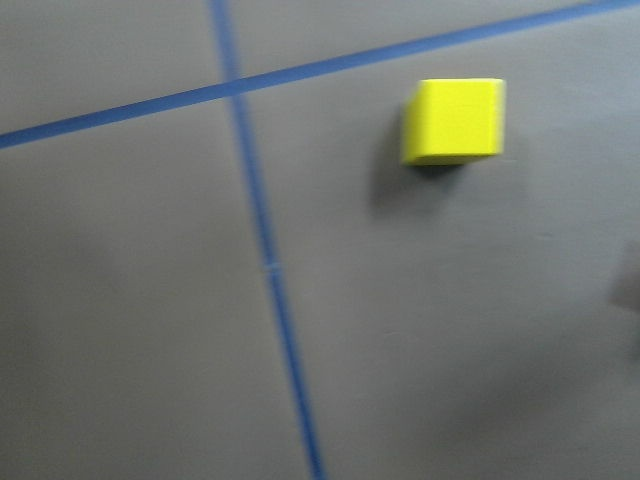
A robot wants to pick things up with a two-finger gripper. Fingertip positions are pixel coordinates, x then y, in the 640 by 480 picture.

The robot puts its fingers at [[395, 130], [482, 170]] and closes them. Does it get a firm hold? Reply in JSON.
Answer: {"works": true}

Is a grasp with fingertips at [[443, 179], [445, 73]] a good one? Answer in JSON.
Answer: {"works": true}

